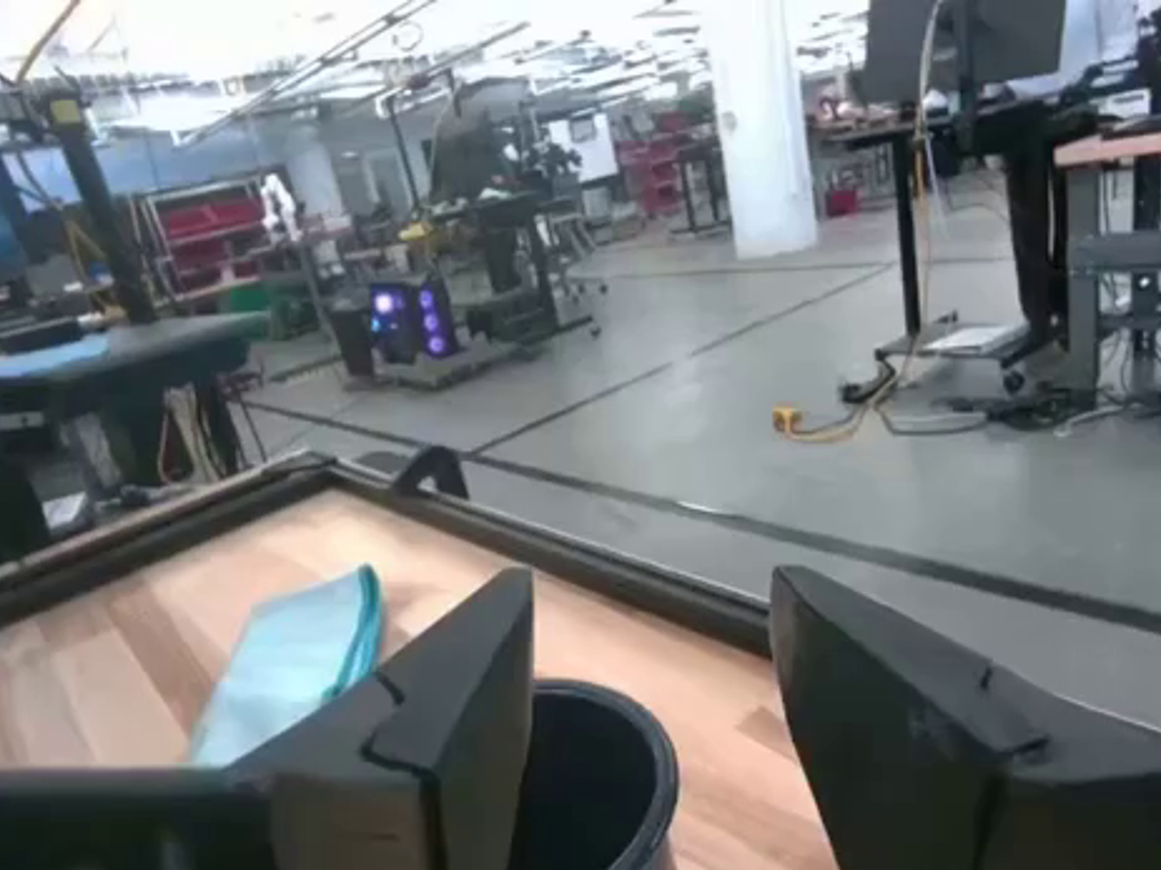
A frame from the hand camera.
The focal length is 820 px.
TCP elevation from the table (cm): 20
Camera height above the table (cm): 25
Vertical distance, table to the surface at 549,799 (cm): 5
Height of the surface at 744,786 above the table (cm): 0
